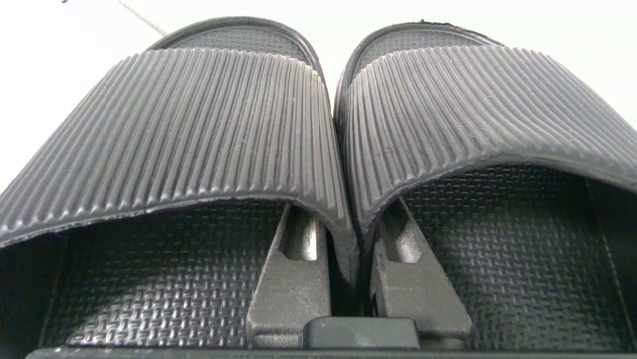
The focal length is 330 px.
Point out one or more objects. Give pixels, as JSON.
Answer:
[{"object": "black slippers", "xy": [239, 130]}]

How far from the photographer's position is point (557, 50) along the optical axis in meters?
0.340
